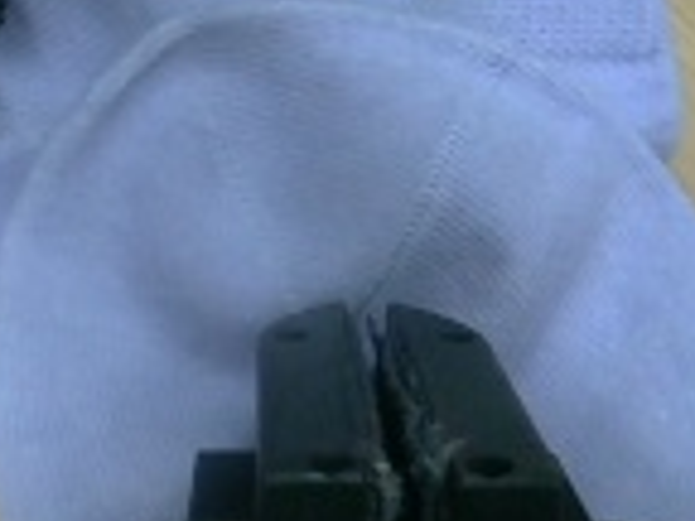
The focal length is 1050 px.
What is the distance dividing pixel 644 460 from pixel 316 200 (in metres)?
0.04

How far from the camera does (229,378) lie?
0.314ft

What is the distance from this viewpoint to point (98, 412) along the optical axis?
9.2 cm

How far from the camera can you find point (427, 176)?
0.10m

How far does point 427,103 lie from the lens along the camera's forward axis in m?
0.10

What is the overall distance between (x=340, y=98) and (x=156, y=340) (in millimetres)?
28

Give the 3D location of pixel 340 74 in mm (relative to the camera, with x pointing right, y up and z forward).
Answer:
(-1, 17, 99)

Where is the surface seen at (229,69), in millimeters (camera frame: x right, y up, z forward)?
(-11, 18, 99)

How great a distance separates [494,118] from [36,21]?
0.04 meters

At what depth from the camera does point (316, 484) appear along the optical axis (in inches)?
2.82

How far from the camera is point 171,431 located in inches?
3.67

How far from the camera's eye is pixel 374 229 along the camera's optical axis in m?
0.10

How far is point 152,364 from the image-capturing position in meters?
0.09

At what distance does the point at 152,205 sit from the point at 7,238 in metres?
0.01

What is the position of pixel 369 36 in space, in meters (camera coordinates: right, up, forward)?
(0.002, 0.021, 0.099)

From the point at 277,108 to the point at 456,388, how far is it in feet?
0.11

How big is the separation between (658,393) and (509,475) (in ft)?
0.10

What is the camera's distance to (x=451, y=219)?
0.322 ft
